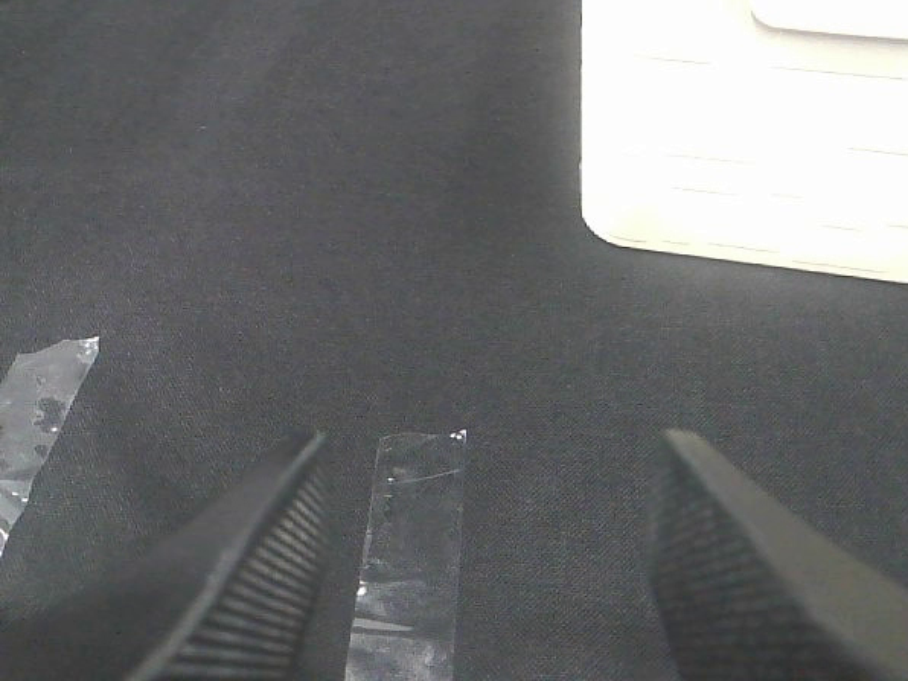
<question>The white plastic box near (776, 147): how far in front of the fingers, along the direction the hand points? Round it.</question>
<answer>~0.27 m.</answer>
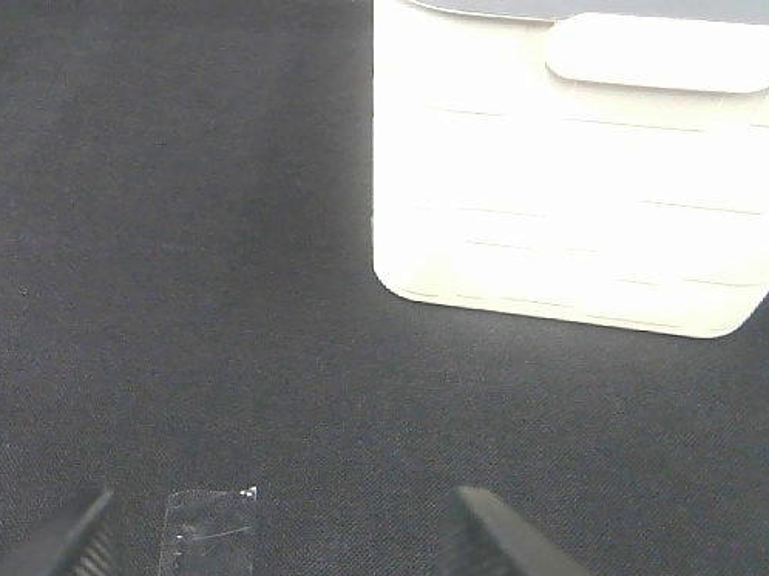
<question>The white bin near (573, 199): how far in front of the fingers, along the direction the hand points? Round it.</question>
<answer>~0.27 m.</answer>
